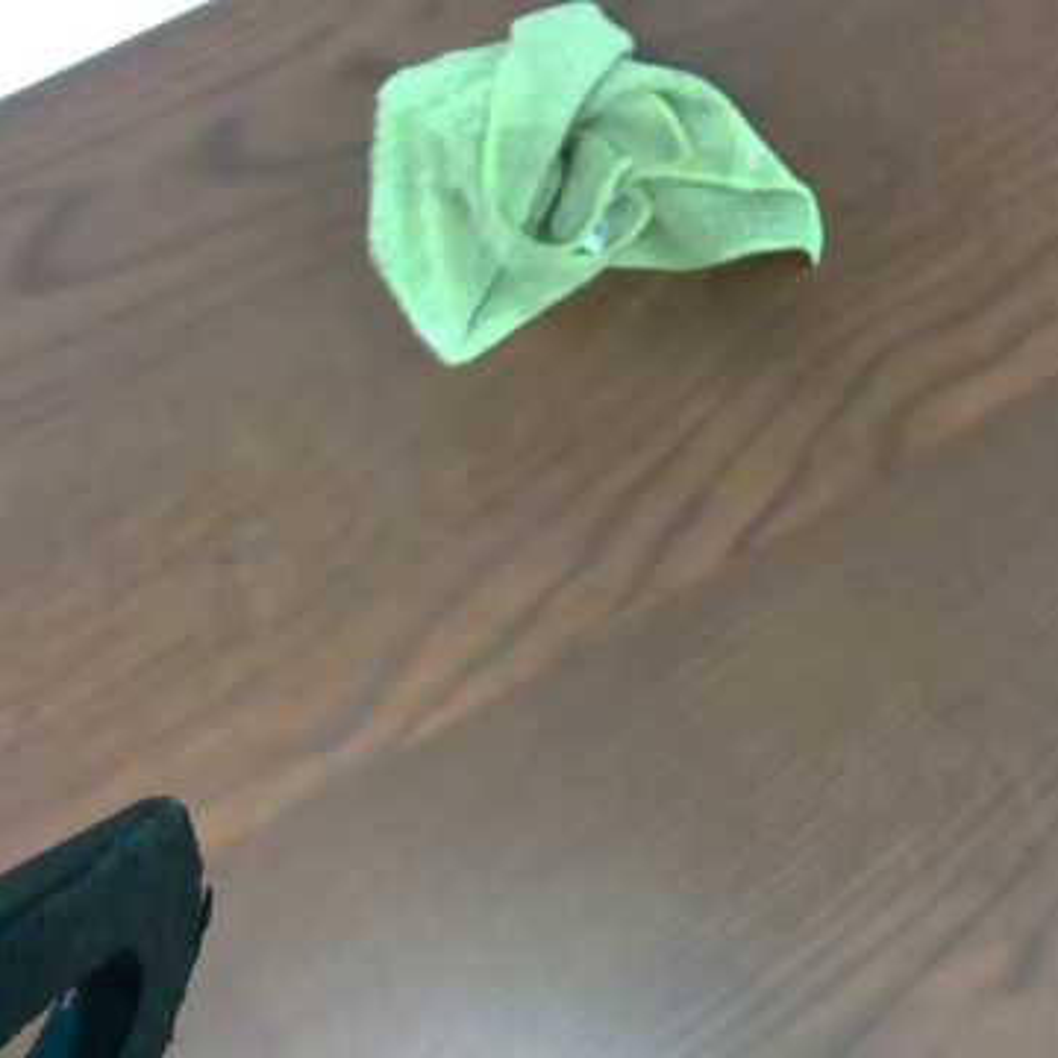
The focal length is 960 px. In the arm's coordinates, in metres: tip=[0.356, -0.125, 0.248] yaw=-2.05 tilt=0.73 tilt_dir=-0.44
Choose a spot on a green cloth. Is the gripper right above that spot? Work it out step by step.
Green cloth: pixel (574, 163)
Spot straight below the gripper: (673, 836)
Gap right in the image ≈ -0.035 m
Gap up in the image ≈ 0.237 m
Image right, in the arm's axes = (cos(yaw), sin(yaw)) = (cos(-2.05), sin(-2.05)) = (-0.461, -0.887)
Image up, in the arm's axes = (-sin(yaw), cos(yaw)) = (0.887, -0.461)
Move = gap right * image right + gap up * image up = -0.035 * (-0.461, -0.887) + 0.237 * (0.887, -0.461) = (0.226, -0.078) m
New position = tip + move = (0.356, -0.125) + (0.226, -0.078) = (0.582, -0.203) m
Distance to move = sqrt(0.226^2 + (-0.078)^2) = 0.239 m
Lined up (within 0.02 m)? 0.239 >= 0.02, so no
